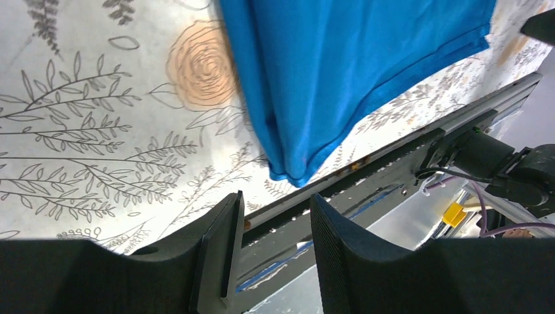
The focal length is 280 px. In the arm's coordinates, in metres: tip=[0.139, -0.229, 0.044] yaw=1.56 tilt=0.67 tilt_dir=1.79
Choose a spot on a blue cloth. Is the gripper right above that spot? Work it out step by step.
Blue cloth: pixel (332, 55)
Spot straight below the gripper: (240, 161)
Offset right in the image: about 0.058 m
Offset up in the image: about 0.054 m
Image right, in the arm's axes = (cos(yaw), sin(yaw)) = (cos(1.56), sin(1.56)) = (0.011, 1.000)
Image up, in the arm's axes = (-sin(yaw), cos(yaw)) = (-1.000, 0.011)
Move = offset right * image right + offset up * image up = 0.058 * (0.011, 1.000) + 0.054 * (-1.000, 0.011) = (-0.053, 0.059) m
Goal = tip + move = (0.139, -0.229) + (-0.053, 0.059) = (0.086, -0.170) m
Length of the move = sqrt((-0.053)^2 + 0.059^2) = 0.079 m
Lined up (within 0.02 m)? 0.079 >= 0.02, so no
